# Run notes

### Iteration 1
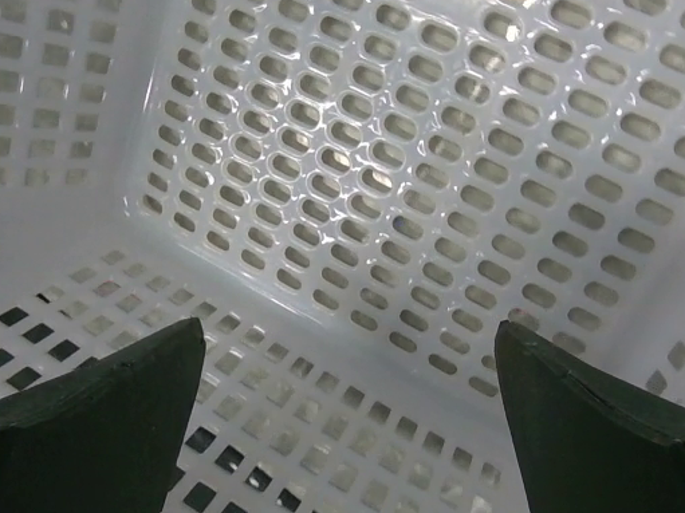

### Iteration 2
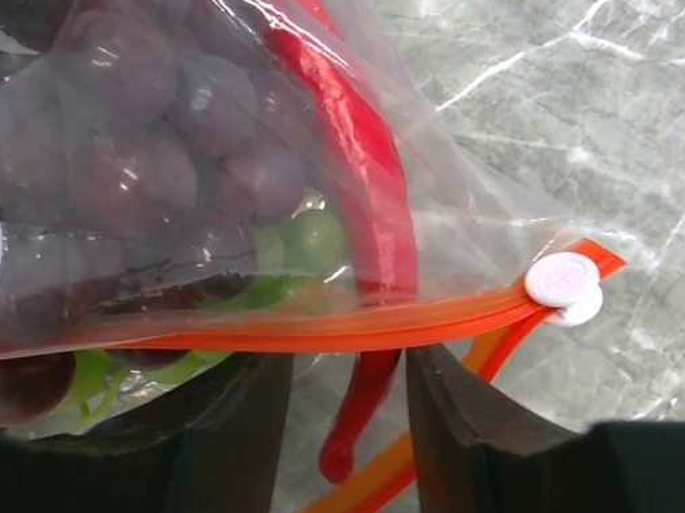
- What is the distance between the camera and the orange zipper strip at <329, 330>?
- In camera coordinates, the orange zipper strip at <329, 330> has a depth of 4.5 in.
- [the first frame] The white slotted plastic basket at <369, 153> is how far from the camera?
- The white slotted plastic basket at <369, 153> appears at a camera distance of 7.1 in.
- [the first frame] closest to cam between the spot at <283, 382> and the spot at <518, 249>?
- For the spot at <283, 382> versus the spot at <518, 249>, closer to the camera is the spot at <518, 249>.
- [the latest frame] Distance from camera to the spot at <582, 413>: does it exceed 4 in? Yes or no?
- Yes
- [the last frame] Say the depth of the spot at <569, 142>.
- Seen from the camera, the spot at <569, 142> lies at a depth of 7.3 in.
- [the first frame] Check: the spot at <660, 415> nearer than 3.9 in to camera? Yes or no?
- Yes
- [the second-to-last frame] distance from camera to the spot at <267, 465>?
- Along the camera's viewing axis, the spot at <267, 465> is 7.5 in out.
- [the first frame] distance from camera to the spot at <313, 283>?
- The distance from the camera to the spot at <313, 283> is 7.8 in.
